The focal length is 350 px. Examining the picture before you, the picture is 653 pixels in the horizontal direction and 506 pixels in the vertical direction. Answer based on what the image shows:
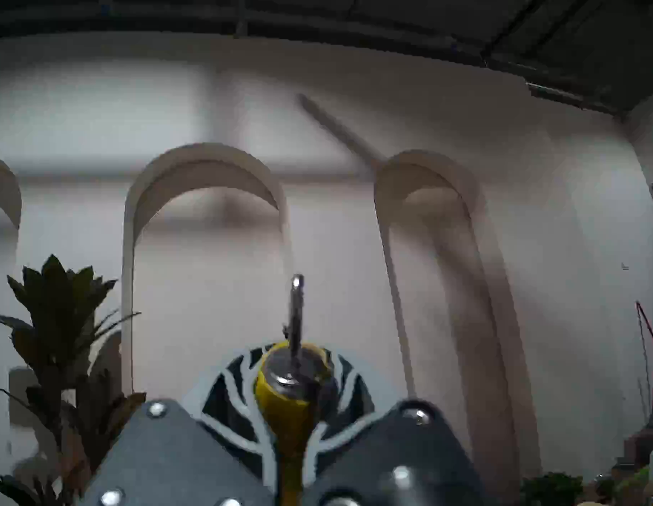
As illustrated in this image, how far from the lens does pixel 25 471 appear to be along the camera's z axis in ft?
3.646

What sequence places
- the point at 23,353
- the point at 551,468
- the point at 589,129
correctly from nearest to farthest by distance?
the point at 23,353
the point at 551,468
the point at 589,129

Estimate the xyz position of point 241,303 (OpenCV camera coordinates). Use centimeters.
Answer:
(-43.1, 26.1, 176.8)

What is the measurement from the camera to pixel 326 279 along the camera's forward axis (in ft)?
5.729

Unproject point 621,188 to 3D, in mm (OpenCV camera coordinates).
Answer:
(2928, -618, 3165)

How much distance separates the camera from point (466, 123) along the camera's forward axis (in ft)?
7.825

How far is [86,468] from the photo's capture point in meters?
1.164

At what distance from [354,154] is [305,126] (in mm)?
330

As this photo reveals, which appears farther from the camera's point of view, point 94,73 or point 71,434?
point 94,73

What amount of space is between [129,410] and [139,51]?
6.289 feet

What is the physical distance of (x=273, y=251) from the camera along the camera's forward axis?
6.217 feet

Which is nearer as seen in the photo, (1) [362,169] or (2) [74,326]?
(2) [74,326]

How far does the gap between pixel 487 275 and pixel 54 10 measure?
3.153 metres

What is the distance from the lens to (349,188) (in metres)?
1.942

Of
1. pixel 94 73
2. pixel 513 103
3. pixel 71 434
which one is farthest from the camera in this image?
pixel 513 103

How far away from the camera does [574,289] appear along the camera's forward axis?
7.349ft

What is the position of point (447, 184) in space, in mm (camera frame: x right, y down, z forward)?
(844, -472, 2417)

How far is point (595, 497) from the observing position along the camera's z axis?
157.8 centimetres

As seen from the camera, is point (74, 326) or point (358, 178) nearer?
point (74, 326)

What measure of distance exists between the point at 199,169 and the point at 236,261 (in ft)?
1.903

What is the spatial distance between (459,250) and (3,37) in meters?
3.192

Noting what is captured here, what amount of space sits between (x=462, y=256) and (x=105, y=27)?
268.2 cm

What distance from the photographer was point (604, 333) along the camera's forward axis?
2.222 meters
